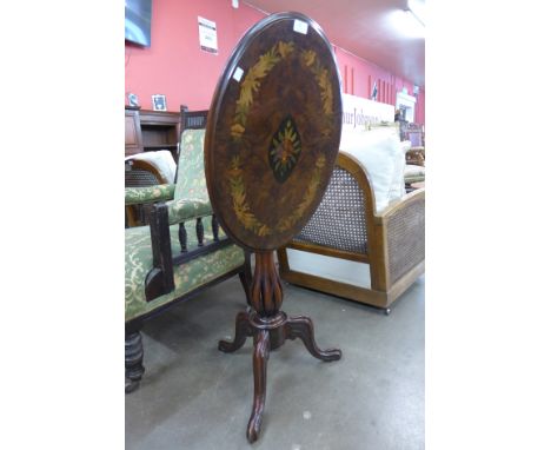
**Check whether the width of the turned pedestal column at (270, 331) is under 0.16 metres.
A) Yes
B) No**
B

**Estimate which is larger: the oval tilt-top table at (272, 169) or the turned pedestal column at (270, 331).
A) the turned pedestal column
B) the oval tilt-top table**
B

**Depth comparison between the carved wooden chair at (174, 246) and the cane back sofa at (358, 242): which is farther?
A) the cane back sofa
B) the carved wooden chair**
A

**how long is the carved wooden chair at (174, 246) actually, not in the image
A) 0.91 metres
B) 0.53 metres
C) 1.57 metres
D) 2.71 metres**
A

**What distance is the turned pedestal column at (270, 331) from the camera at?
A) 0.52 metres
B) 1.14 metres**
B

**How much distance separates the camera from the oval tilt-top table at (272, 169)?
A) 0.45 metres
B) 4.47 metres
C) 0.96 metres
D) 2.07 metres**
C

